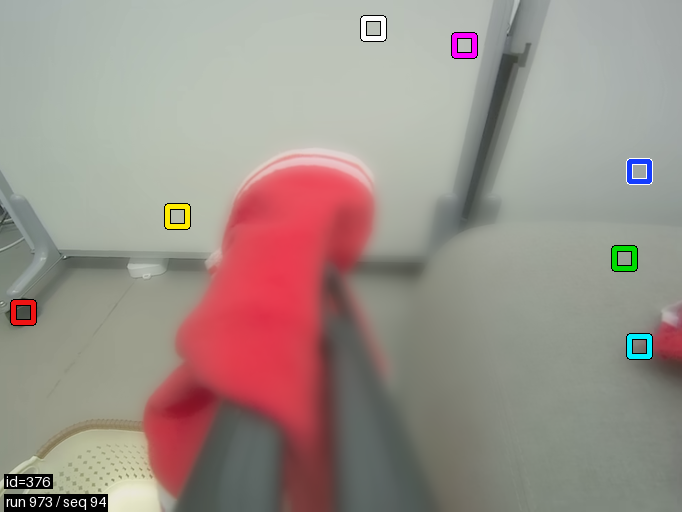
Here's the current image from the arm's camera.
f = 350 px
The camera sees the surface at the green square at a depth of 36 cm.
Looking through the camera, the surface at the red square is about 71 cm away.
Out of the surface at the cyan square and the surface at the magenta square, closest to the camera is the surface at the cyan square.
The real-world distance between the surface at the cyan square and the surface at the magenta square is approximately 47 cm.
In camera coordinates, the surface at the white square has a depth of 52 cm.
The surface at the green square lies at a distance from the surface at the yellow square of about 75 cm.
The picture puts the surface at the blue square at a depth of 65 cm.
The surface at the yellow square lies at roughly 74 cm from the camera.
